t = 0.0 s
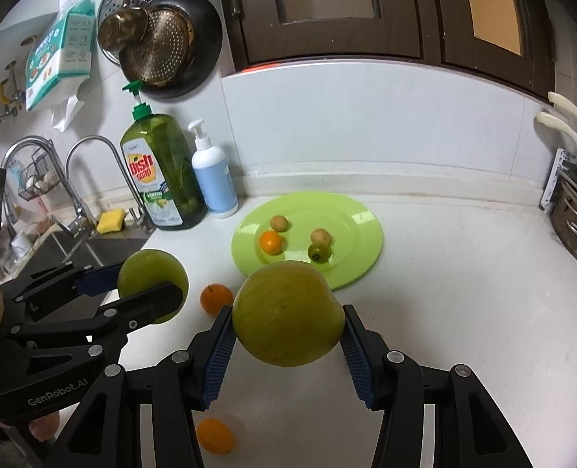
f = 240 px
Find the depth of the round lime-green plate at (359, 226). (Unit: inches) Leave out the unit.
14.2

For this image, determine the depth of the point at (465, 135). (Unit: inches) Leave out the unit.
13.4

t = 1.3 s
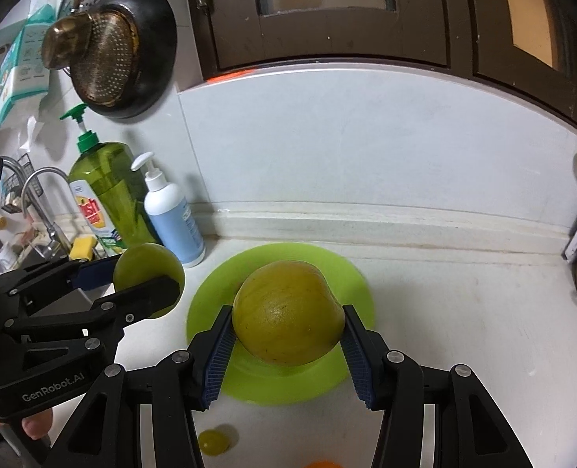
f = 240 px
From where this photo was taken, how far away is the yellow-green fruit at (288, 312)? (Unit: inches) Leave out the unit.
3.5

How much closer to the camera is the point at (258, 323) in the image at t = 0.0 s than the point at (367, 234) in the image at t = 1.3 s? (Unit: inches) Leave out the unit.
10.2

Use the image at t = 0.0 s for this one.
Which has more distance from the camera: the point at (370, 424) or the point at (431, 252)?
point at (431, 252)

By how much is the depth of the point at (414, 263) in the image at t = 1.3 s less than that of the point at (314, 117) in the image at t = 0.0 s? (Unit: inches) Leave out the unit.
2.8

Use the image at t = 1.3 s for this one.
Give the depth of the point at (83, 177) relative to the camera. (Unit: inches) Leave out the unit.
9.0

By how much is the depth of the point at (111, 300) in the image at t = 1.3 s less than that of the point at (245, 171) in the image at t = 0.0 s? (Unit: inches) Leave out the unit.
15.4

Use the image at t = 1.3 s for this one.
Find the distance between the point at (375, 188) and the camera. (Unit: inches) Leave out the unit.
12.4

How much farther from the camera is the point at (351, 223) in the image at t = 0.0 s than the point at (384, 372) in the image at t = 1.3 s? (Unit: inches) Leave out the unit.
12.0

